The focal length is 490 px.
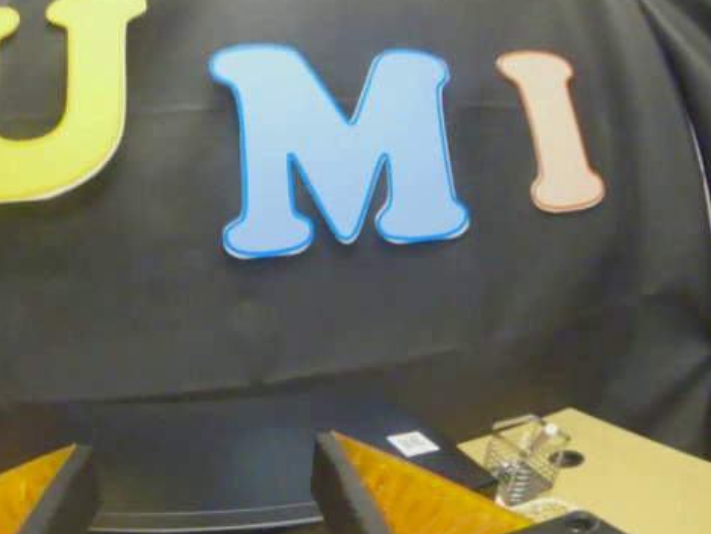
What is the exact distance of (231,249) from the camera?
57.7 centimetres

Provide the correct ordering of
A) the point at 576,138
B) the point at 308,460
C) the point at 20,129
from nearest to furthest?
1. the point at 308,460
2. the point at 20,129
3. the point at 576,138

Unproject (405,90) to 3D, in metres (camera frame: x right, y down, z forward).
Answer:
(0.088, -0.287, 0.675)

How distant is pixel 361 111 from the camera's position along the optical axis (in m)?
0.645

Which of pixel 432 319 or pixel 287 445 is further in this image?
pixel 432 319

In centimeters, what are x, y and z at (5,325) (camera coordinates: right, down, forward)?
(-41.8, 9.2, 47.5)

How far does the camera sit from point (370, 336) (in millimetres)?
647

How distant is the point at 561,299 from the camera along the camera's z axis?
2.519 ft

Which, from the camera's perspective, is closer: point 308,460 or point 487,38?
point 308,460

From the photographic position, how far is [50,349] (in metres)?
0.502

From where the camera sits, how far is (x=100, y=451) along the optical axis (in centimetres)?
33.6

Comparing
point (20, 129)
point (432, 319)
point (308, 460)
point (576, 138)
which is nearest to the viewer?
point (308, 460)

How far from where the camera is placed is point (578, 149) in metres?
0.803

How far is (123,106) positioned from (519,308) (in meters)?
0.656

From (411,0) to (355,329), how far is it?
602mm

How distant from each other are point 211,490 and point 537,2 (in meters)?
1.076

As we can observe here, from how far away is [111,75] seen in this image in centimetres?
51.6

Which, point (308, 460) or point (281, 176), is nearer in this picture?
point (308, 460)

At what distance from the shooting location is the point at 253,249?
58.8cm

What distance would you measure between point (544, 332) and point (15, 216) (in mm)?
797

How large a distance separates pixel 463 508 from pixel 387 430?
31.4cm

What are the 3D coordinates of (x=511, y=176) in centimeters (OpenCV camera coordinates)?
(25.7, -15.2, 73.9)

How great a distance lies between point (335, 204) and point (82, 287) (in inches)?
13.49
